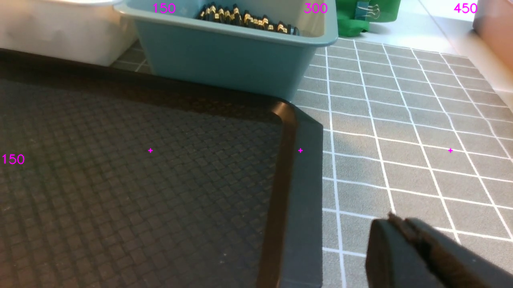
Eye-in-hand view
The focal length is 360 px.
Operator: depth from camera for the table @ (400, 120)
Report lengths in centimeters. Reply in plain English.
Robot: It's roughly 43.1 cm from the lens.
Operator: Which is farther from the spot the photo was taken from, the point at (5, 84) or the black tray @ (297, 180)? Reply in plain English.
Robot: the point at (5, 84)
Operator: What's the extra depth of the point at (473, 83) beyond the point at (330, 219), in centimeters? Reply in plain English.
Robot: Close to 23.4 cm.
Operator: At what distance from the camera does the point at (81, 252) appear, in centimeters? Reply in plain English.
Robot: 24.4 cm from the camera.
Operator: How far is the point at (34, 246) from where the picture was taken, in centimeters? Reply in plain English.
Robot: It's 24.4 cm away.
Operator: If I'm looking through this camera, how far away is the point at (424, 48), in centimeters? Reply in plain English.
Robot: The depth is 62.5 cm.
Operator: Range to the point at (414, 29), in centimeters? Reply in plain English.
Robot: Depth: 69.7 cm.
